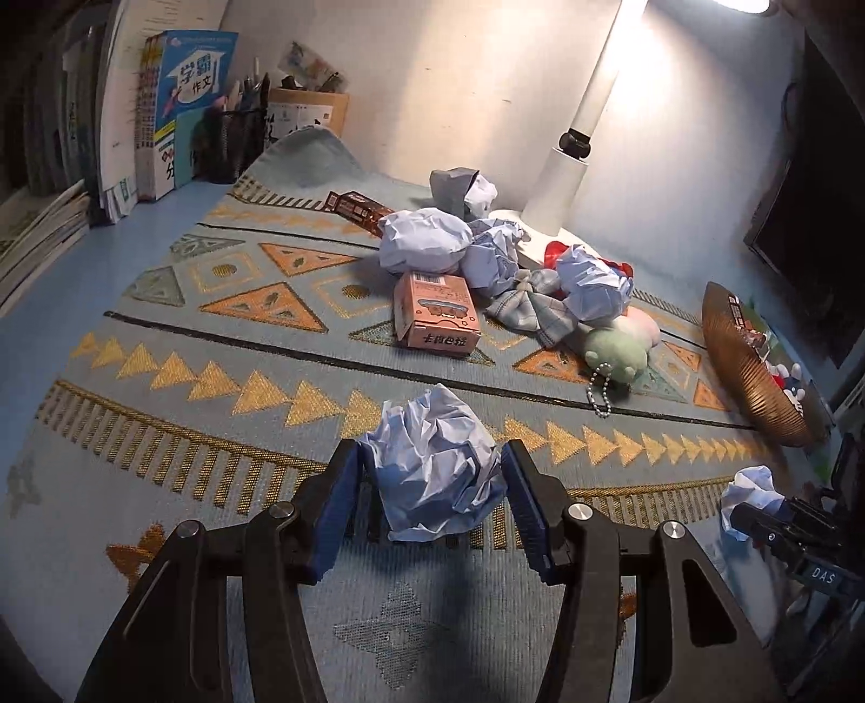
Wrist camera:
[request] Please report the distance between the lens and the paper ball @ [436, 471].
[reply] It's about 0.103 metres away.
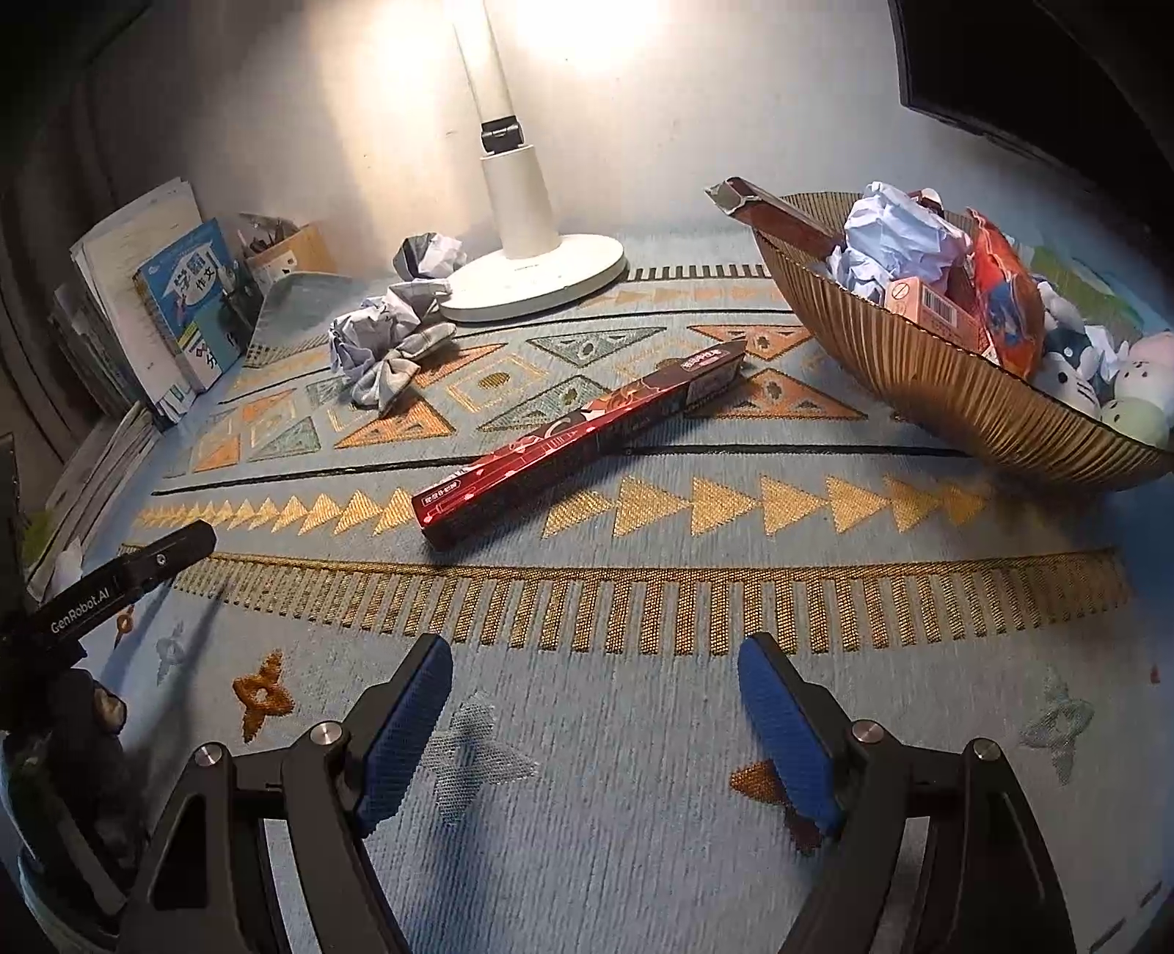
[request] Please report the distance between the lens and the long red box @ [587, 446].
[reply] It's about 0.181 metres away.
